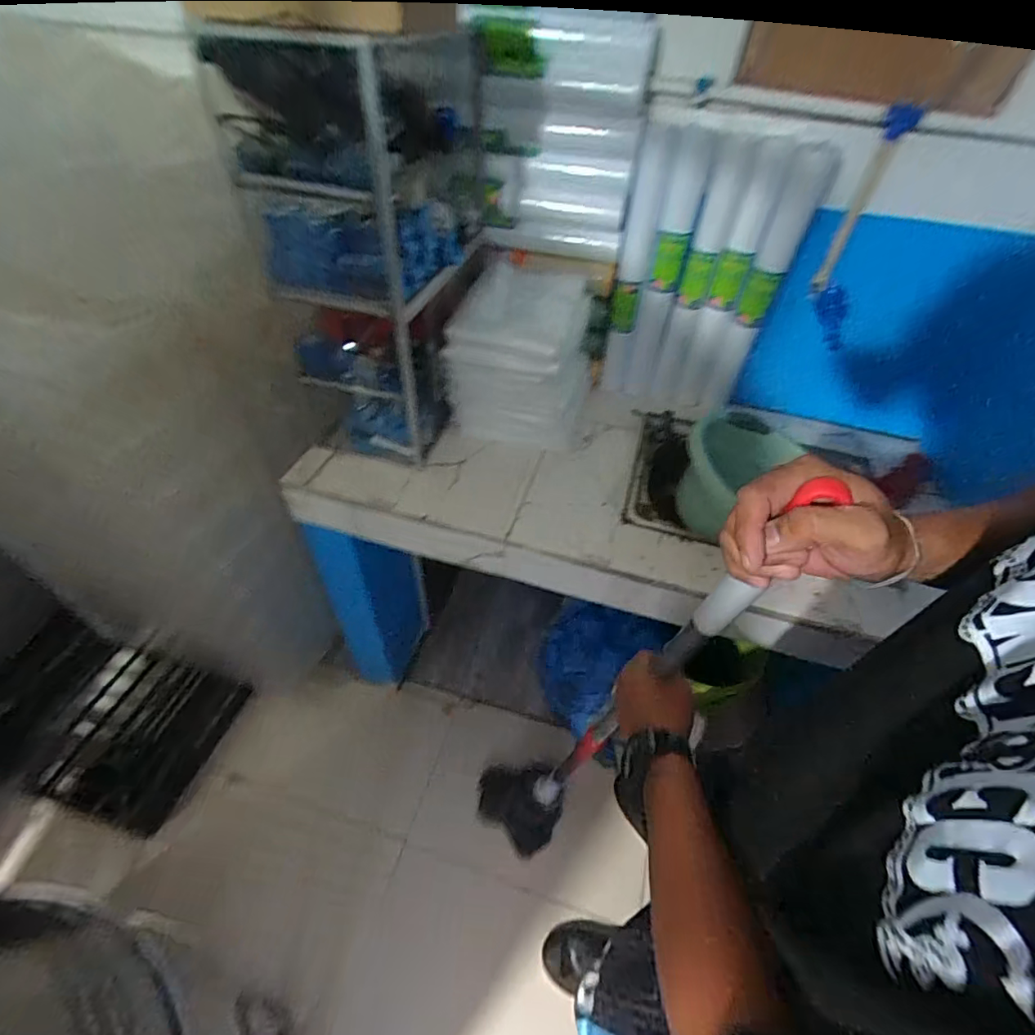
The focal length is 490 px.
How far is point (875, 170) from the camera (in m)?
0.833
